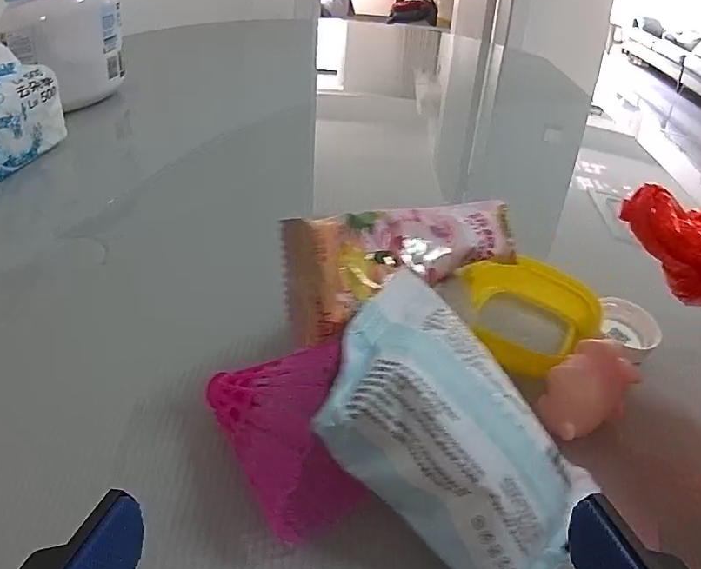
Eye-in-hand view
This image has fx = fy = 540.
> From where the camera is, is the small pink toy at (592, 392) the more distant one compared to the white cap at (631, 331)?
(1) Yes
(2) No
2
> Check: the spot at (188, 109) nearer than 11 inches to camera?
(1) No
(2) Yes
1
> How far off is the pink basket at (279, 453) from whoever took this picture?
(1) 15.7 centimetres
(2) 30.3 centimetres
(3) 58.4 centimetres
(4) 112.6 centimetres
1
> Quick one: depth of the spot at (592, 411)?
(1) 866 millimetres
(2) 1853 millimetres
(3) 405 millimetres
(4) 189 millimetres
4
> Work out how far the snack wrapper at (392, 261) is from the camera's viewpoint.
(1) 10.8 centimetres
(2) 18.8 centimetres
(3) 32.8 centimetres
2
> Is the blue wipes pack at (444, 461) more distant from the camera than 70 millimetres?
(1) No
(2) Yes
2
